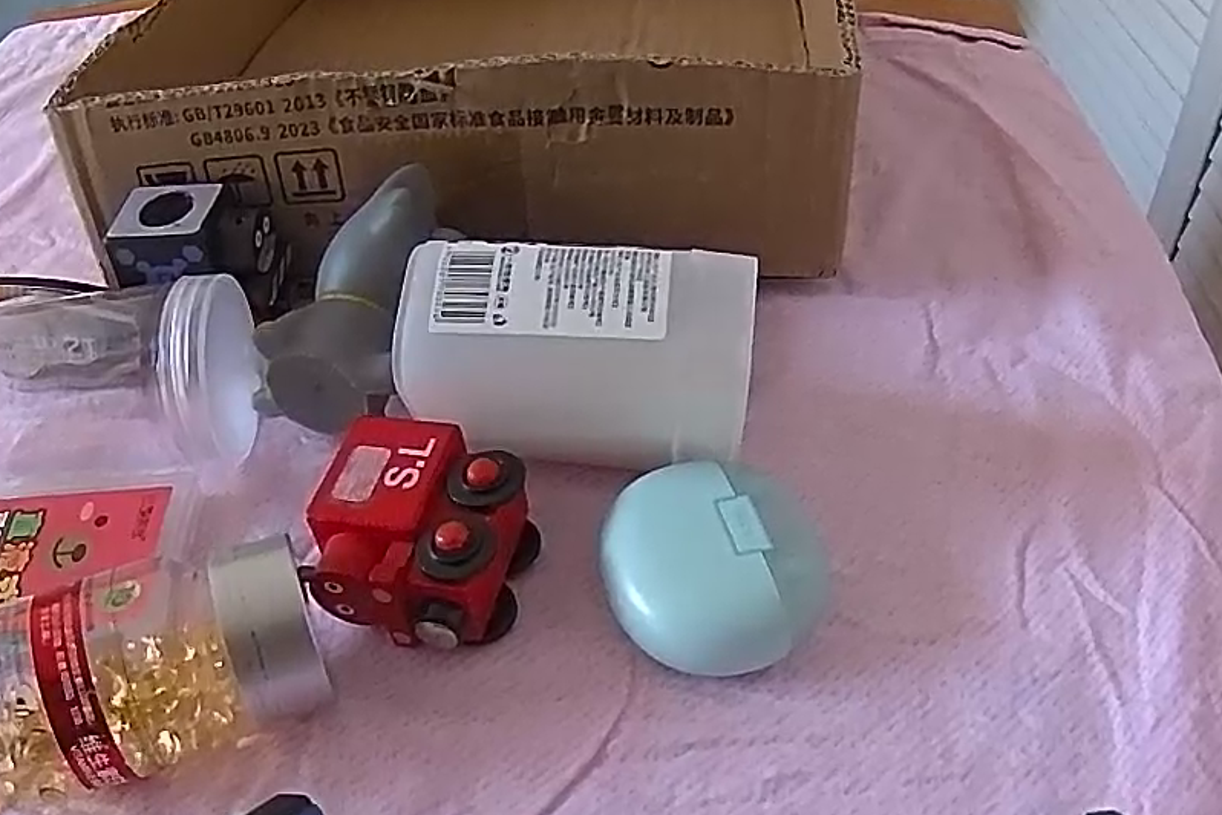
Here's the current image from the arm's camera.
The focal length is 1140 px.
In this photo, the way the red toy train must go, left or right, to reach the pink cloth at 893,451 is right.
With respect to the pink cloth at 893,451, the open cardboard box at 495,157 is positioned to the left in the frame.
Looking at the image, the white bottle is positioned relative to the pale blue case at 711,572 in this vertical direction: up.
Compared with the pale blue case at 711,572, the open cardboard box at 495,157 sits to the left in the photo.
Horizontal move in the image needed to bring the white bottle to the pink cloth at 893,451: right.
Vertical direction in the photo, the open cardboard box at 495,157 to the red toy train: down.
